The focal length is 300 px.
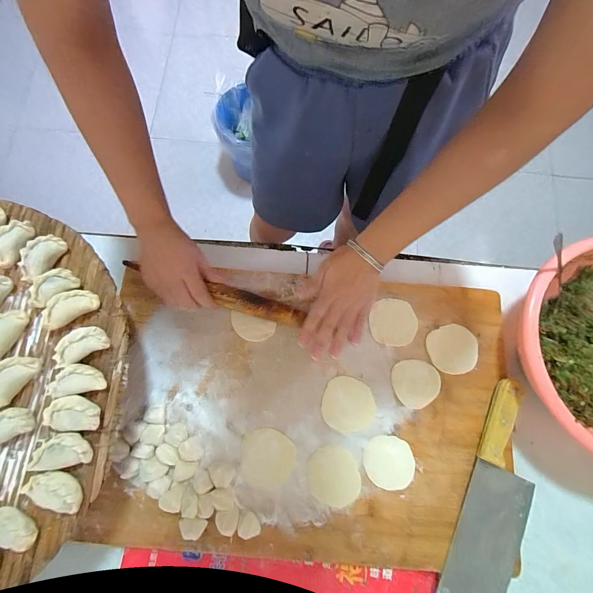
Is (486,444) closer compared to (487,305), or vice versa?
(486,444)

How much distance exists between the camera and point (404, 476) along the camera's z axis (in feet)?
1.30

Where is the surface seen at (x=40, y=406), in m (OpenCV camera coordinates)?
(-0.271, 0.117, 0.321)

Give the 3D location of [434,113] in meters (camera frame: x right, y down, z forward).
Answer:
(0.174, -0.229, 0.379)

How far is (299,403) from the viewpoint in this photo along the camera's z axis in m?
0.41

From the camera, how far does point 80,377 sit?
0.31 metres

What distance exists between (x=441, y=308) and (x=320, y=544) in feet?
1.15

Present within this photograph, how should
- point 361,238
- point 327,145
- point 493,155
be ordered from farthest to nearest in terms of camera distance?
point 327,145, point 361,238, point 493,155

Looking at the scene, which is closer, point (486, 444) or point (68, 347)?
point (68, 347)

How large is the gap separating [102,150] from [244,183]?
97.8 centimetres

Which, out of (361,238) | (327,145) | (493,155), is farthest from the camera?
(327,145)

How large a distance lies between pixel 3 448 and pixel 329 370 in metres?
0.37

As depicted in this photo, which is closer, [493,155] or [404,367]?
[493,155]

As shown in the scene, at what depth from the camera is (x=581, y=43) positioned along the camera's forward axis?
0.22 meters

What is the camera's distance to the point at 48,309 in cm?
32.3

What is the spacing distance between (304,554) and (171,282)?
37.9 cm

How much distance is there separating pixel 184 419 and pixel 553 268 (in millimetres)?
523

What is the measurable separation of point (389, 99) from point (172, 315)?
39.9 centimetres

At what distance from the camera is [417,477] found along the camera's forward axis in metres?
0.40

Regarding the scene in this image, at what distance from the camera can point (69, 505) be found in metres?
0.28

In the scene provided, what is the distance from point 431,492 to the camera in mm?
392

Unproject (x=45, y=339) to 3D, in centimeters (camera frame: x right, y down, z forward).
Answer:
(-27.9, 4.8, 33.5)

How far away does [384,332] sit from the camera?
43.7 centimetres
